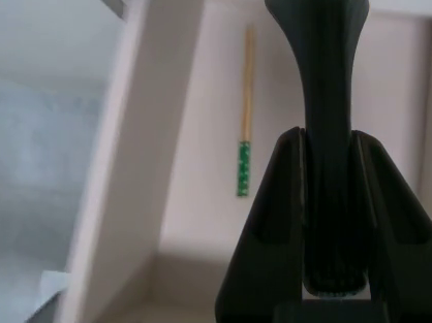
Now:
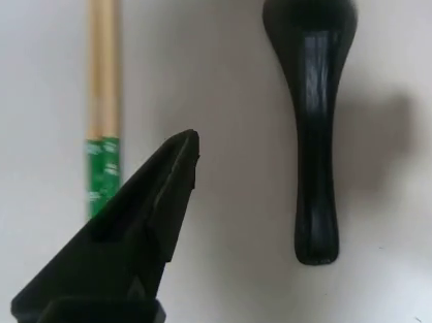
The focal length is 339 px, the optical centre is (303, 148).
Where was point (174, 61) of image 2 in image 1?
[272, 115]
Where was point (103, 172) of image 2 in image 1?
[245, 155]
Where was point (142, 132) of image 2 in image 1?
[259, 141]
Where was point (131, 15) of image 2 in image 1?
[257, 98]
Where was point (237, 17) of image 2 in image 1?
[296, 99]
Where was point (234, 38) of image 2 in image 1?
[294, 108]
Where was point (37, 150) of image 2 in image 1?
[221, 146]
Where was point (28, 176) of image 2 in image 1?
[218, 155]
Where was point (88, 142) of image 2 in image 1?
[239, 143]
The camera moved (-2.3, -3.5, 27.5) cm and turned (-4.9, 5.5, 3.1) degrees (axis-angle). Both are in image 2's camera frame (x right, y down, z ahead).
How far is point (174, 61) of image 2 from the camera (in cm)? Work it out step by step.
Same point in image 1: (272, 115)
Lens distortion: small
With the camera's turn undone = (272, 115) rotated by (4.9, -5.5, -3.1) degrees = (236, 87)
Disparity in x = 236 - 174 = 62 px
Pixels from centre = 236 - 303 = -67 px
Depth = (focal length * move right - pixels from centre * move ahead) / disparity = (339 * (-2.3) - (-67) * 27.5) / 62 = (-779.7 - (-1842.5)) / 62 = 1062.8 / 62 = 17.1 cm
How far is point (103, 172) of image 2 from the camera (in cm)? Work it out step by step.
Same point in image 1: (245, 155)
Lens distortion: small
With the camera's turn undone = (245, 155) rotated by (4.9, -5.5, -3.1) degrees = (210, 130)
Disparity in x = 210 - 103 = 107 px
Pixels from centre = 210 - 303 = -93 px
Depth = (focal length * move right - pixels from centre * move ahead) / disparity = (339 * (-2.3) - (-93) * 27.5) / 107 = (-779.7 - (-2557.5)) / 107 = 1777.8 / 107 = 16.6 cm
